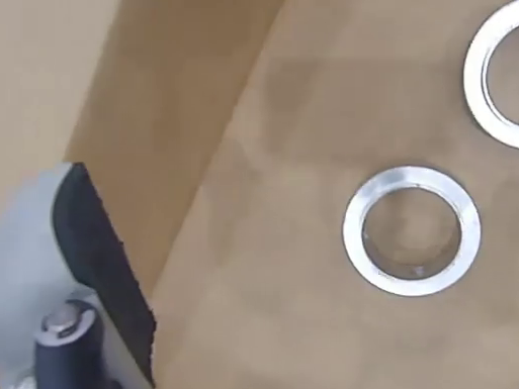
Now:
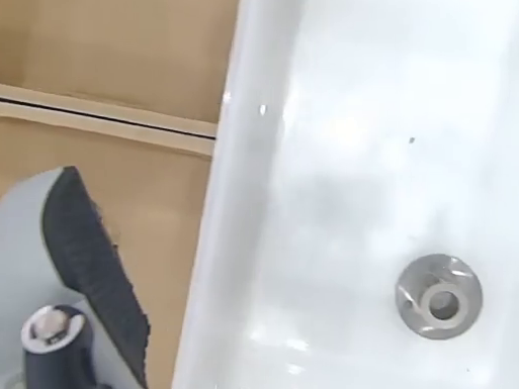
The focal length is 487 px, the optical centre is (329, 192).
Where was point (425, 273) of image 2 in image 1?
out of view
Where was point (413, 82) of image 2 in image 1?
out of view
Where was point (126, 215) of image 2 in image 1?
out of view
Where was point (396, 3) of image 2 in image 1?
out of view
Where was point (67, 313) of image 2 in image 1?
on the gripper
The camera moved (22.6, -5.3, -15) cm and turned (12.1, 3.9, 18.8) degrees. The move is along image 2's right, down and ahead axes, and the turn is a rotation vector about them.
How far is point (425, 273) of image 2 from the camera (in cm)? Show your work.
Match in image 1: out of view, so can't triangulate
Estimated depth ≈ 30.7 cm
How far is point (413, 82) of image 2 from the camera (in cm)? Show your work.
Match in image 1: out of view, so can't triangulate
Estimated depth ≈ 31.3 cm
